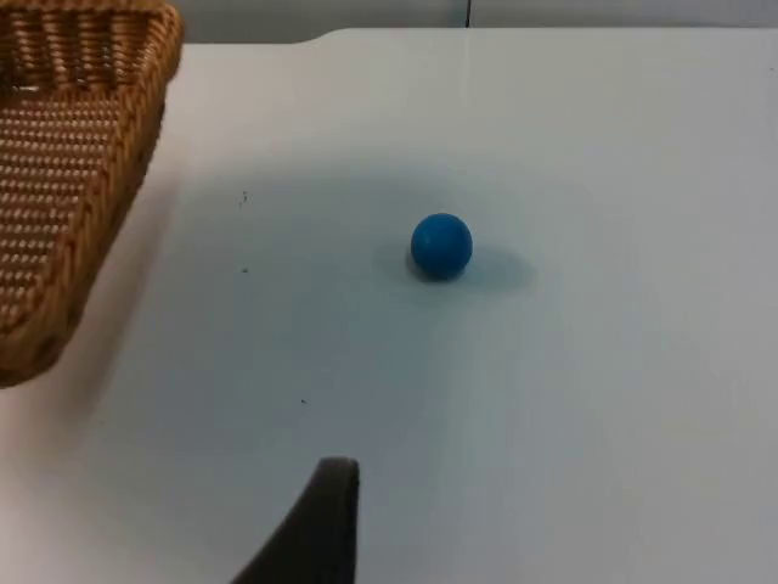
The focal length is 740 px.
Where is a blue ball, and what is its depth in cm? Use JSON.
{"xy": [441, 242], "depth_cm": 49.1}
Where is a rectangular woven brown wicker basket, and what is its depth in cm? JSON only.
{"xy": [88, 66], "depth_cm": 53.4}
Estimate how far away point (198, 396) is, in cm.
45.8
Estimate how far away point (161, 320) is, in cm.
49.7
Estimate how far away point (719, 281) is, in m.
0.518
